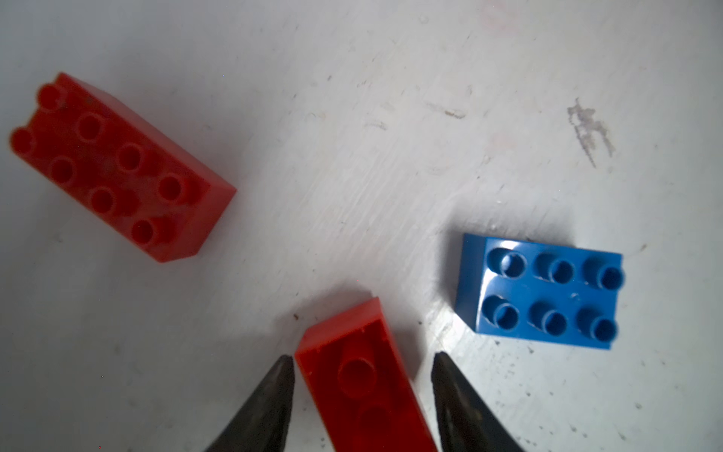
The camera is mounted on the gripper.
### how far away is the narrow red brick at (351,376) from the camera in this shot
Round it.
Approximately 3 inches.

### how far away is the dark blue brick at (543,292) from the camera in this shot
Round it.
Approximately 3 inches.

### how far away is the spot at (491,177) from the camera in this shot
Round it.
Approximately 4 inches.

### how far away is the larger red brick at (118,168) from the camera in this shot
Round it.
Approximately 3 inches.

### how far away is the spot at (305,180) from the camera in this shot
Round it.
Approximately 4 inches.

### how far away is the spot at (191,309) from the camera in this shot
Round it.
Approximately 4 inches.

